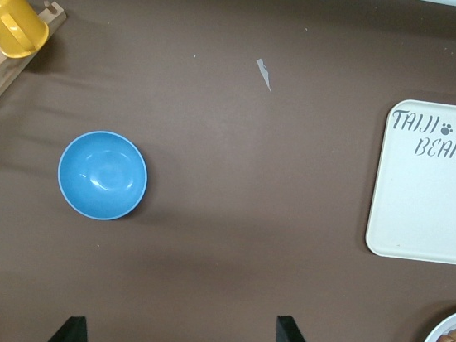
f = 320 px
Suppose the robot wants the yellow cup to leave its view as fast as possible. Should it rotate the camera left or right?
Right
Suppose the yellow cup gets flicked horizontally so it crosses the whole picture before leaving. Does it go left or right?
Right
